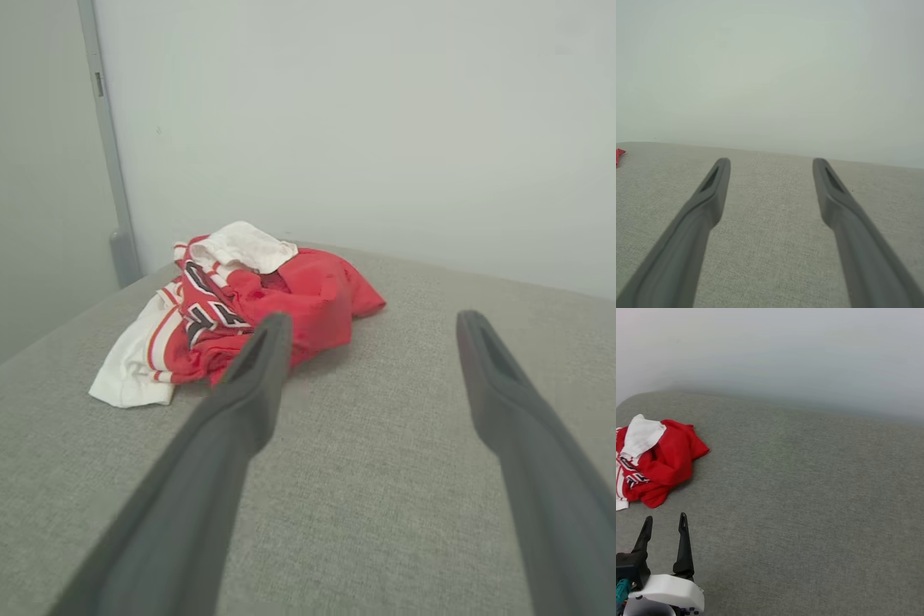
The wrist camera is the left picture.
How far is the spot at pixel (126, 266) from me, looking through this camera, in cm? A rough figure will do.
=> About 92 centimeters.
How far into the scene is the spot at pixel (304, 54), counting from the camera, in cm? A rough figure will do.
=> 61 centimeters.
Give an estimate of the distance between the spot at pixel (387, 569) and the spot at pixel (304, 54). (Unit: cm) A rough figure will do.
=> Estimated: 65 centimeters.
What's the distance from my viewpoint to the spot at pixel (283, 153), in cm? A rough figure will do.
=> Close to 69 centimeters.
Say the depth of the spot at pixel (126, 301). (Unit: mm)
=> 440 millimeters from the camera.
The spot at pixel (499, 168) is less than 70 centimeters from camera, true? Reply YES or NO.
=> YES
